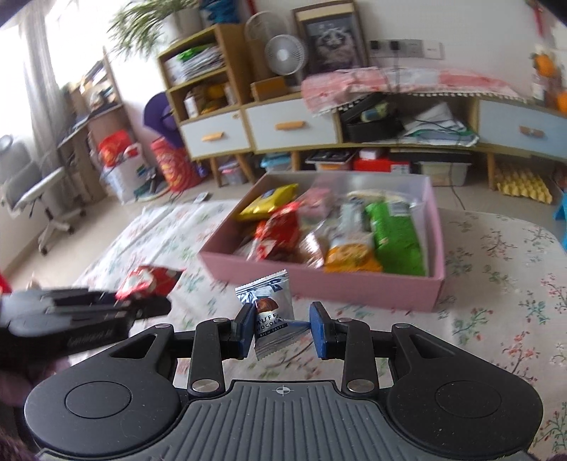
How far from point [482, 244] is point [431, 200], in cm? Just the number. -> 8.7
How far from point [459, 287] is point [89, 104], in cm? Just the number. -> 282.2
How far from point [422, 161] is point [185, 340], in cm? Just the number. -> 102.1
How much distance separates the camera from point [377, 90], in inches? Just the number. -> 30.3
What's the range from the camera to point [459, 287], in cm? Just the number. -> 22.6
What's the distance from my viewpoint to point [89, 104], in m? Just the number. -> 1.699
